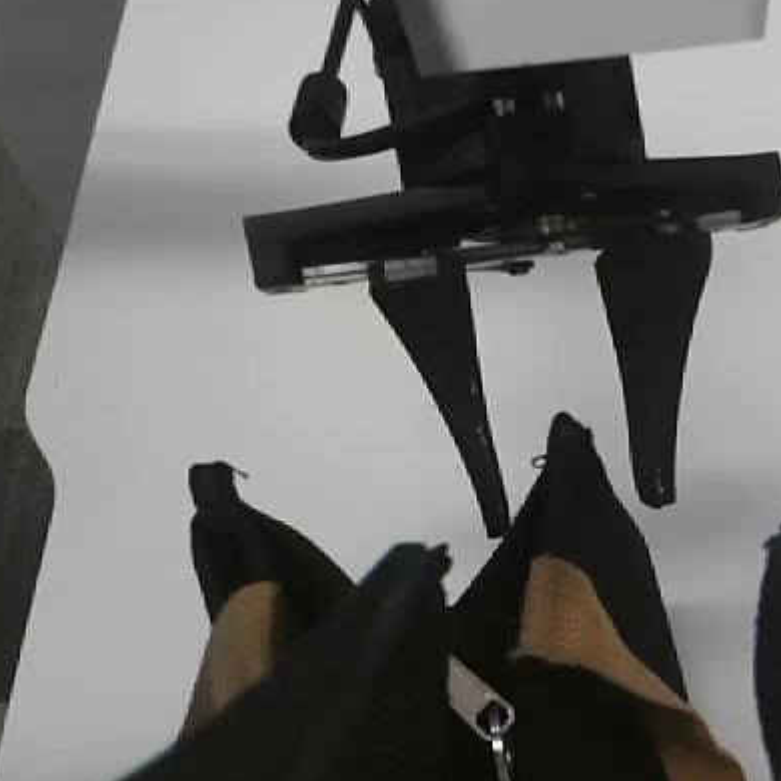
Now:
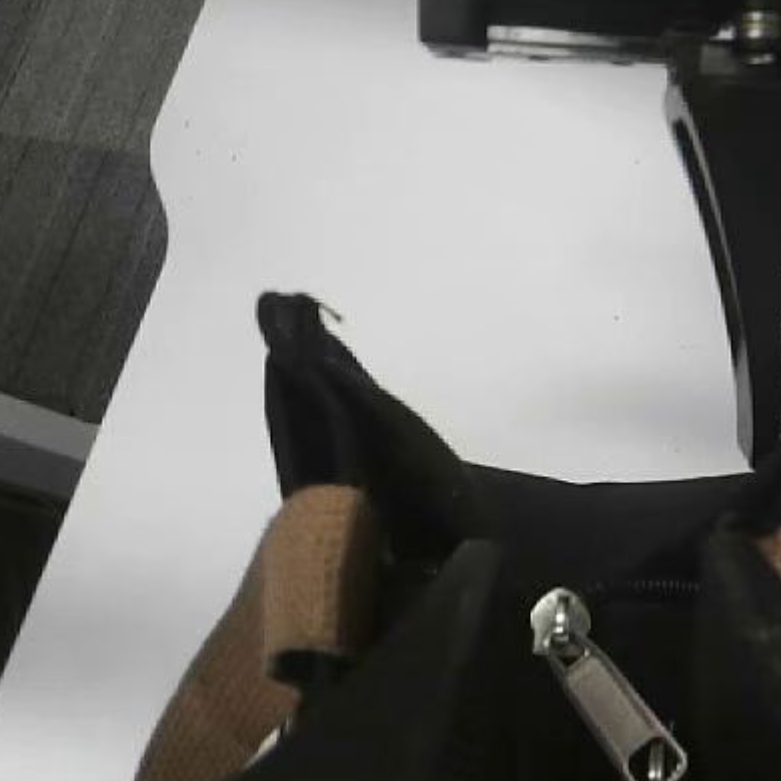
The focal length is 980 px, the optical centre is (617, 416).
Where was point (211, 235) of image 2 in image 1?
[93, 472]
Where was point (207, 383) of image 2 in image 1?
[109, 598]
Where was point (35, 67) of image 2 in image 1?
out of view
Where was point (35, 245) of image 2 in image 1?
out of view
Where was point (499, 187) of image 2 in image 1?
[340, 380]
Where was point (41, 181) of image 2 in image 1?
out of view
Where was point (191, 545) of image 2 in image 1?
[117, 742]
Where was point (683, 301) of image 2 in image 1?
[512, 440]
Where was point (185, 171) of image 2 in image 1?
[61, 424]
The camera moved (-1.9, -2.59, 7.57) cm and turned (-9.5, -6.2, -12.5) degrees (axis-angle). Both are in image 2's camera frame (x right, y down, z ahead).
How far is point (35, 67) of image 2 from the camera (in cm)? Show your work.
Match in image 1: out of view, so can't triangulate
Depth: about 159.7 cm
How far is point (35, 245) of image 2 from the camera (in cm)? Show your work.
Match in image 1: out of view, so can't triangulate
Depth: about 147.7 cm
